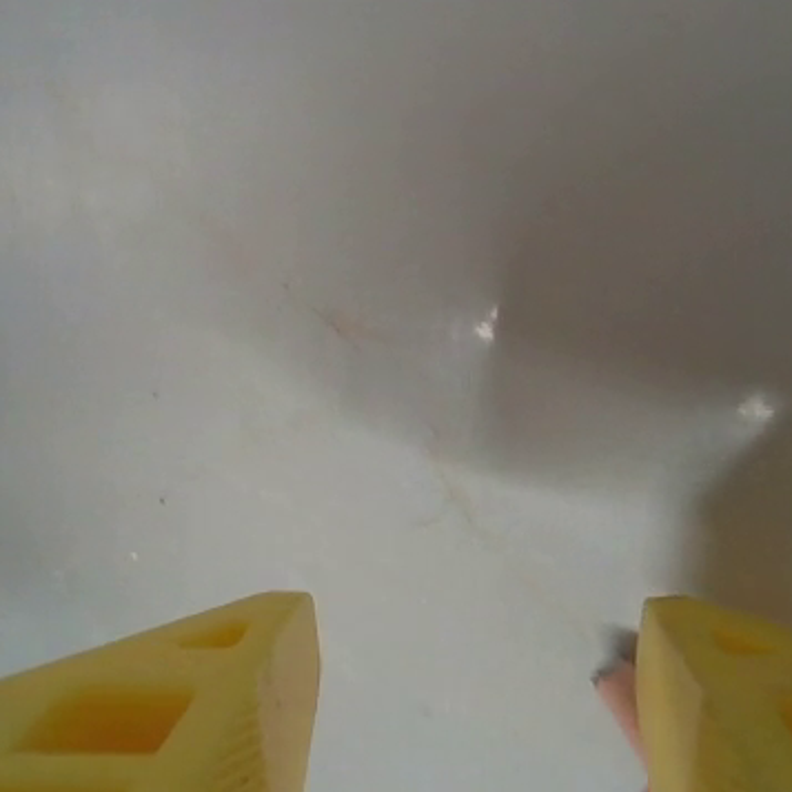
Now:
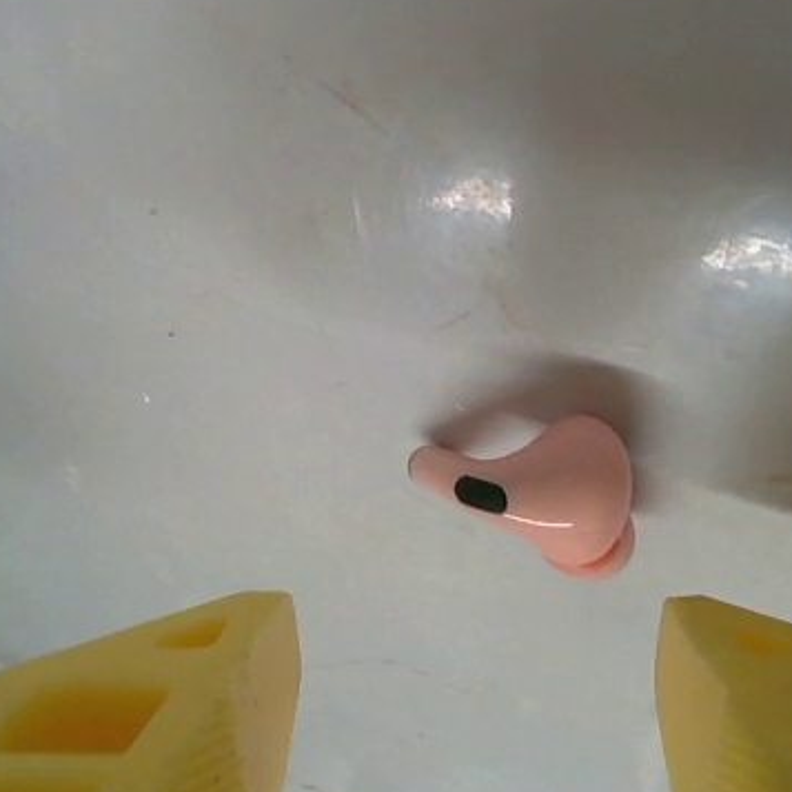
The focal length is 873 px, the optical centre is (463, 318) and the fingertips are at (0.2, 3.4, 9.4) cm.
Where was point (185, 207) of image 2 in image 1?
[184, 394]
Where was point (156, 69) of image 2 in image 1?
[168, 276]
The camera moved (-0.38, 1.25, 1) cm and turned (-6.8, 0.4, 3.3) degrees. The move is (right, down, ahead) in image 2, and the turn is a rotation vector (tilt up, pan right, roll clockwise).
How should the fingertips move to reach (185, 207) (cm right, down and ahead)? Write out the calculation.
Same point in image 1: (184, 394)
Lens distortion: small
With the camera's turn undone = (184, 394) rotated by (6.8, -0.4, -3.3) degrees = (180, 306)
Shift in y = 306 - 207 = 99 px
Pixels from centre = 306 - 318 = -12 px
Depth = (focal length * move down - pixels from centre * move ahead) / shift = (873 * 1.25 - (-12) * 1) / 99 = (1091.25 - (-12)) / 99 = 1103.25 / 99 = 11.1 cm
Right of the camera = (x - centre x) * depth / focal length = (185 - 463) * 11.1 / 873 = -3.5 cm
Down from the camera = (y - centre y) * depth / focal length = (207 - 318) * 11.1 / 873 = -1.4 cm
From the fingertips = (right, down, depth) - fingertips = (-3.5, -1.4, 11.1) - (0.2, 3.4, 9.4) = (-3.7, -4.8, 1.7) cm
Would closing now pinch that exact spot? no
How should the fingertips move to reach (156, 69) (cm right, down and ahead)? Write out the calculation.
Same point in image 1: (168, 276)
Lens distortion: small
With the camera's turn undone = (168, 276) rotated by (6.8, -0.4, -3.3) degrees = (153, 188)
Shift in y = 188 - 69 = 119 px
Pixels from centre = 188 - 318 = -130 px
Depth = (focal length * move down - pixels from centre * move ahead) / shift = (873 * 1.25 - (-130) * 1) / 119 = (1091.25 - (-130)) / 119 = 1221.25 / 119 = 10.3 cm
Right of the camera = (x - centre x) * depth / focal length = (156 - 463) * 10.3 / 873 = -3.6 cm
Down from the camera = (y - centre y) * depth / focal length = (69 - 318) * 10.3 / 873 = -2.9 cm
From the fingertips = (right, down, depth) - fingertips = (-3.6, -2.9, 10.3) - (0.2, 3.4, 9.4) = (-3.8, -6.3, 0.9) cm
Would closing now pinch that exact spot? no
